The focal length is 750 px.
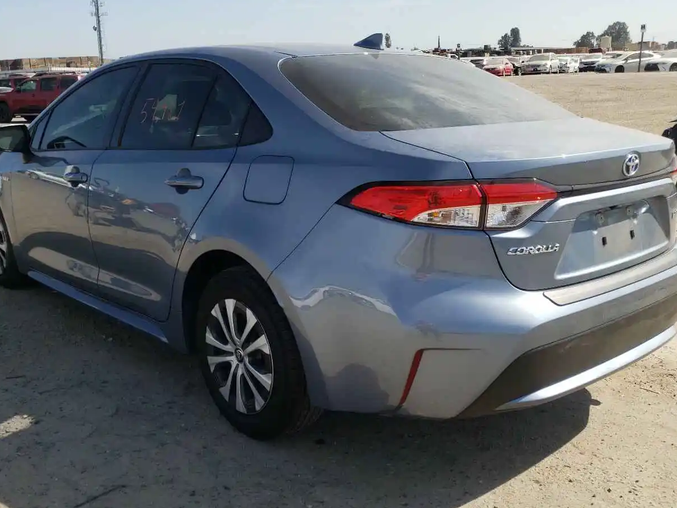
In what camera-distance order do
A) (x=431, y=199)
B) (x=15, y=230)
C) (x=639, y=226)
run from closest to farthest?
(x=431, y=199) → (x=639, y=226) → (x=15, y=230)

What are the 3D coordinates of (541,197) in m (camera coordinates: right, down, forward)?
(0.72, -0.20, 2.66)

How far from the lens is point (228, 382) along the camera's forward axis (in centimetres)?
338

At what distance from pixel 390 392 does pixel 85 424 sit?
1616 mm

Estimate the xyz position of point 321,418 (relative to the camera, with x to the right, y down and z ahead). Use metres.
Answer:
(-0.08, 0.79, 3.59)

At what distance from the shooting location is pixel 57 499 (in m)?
2.92

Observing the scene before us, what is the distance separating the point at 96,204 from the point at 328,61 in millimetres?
1500

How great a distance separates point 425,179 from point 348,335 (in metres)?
0.64

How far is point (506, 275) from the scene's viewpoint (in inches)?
104

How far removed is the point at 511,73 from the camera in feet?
174

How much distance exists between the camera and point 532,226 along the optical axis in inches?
105

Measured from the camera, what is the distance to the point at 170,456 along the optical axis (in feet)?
10.6

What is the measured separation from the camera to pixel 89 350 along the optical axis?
4440 mm

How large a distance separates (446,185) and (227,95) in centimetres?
135

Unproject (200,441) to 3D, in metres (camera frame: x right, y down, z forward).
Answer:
(-0.62, 0.84, 3.37)

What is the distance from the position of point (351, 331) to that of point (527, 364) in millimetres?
630

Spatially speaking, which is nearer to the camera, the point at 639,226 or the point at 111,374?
the point at 639,226

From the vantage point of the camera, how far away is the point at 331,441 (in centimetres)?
339

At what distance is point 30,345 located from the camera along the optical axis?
451 centimetres

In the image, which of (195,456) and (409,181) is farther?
(195,456)

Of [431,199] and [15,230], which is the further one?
[15,230]

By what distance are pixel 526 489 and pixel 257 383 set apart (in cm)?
117

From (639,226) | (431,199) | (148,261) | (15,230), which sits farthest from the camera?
(15,230)
